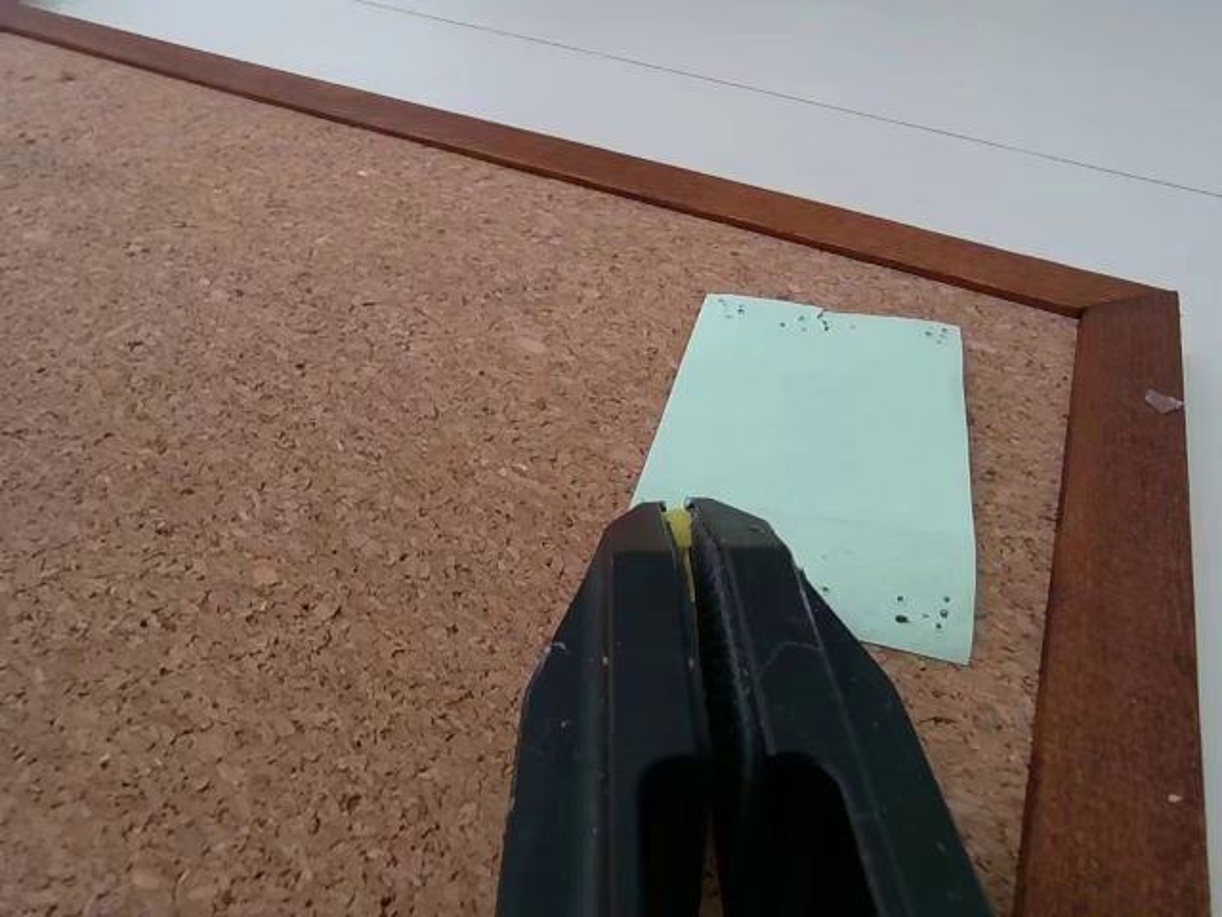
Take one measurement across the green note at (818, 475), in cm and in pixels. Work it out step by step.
True size ≈ 5.3 cm
Edges: (648, 453), (970, 495)
Size in pixels = sqrt((970 - 648)^2 + (495 - 453)^2) = 325 px
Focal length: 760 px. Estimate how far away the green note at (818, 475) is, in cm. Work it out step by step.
Distance from the camera = focal length * true size / size in pixels = 760 * 5.3 / 325 = 12.4 cm
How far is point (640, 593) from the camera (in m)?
0.076
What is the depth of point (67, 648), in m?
0.099
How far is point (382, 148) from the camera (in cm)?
20.3
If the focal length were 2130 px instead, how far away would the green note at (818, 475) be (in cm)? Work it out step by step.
Distance from the camera = focal length * true size / size in pixels = 2130 * 5.3 / 325 = 34.7 cm
